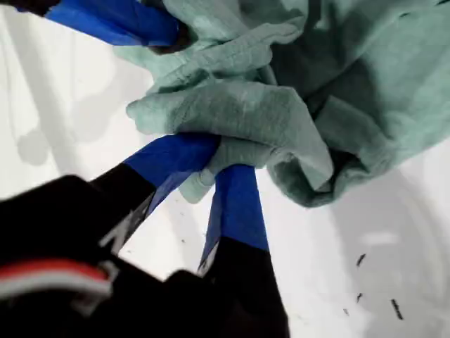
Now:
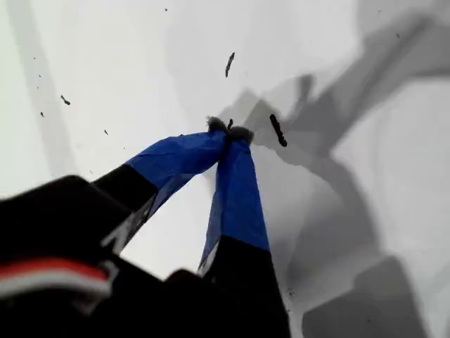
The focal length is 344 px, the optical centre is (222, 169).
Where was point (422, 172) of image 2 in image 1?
out of view
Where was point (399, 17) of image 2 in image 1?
out of view
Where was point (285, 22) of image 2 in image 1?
[411, 231]
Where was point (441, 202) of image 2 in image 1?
out of view
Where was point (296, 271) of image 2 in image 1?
out of view
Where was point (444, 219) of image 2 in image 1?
out of view
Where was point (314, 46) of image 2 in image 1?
[431, 248]
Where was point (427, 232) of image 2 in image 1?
out of view
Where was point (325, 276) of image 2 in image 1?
out of view
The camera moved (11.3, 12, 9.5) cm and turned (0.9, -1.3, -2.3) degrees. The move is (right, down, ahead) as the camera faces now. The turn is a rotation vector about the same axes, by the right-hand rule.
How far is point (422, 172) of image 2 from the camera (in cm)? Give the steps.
Same point in image 1: out of view, so can't triangulate
Depth: about 14.0 cm
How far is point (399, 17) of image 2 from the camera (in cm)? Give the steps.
Same point in image 1: out of view, so can't triangulate
Depth: about 12.8 cm
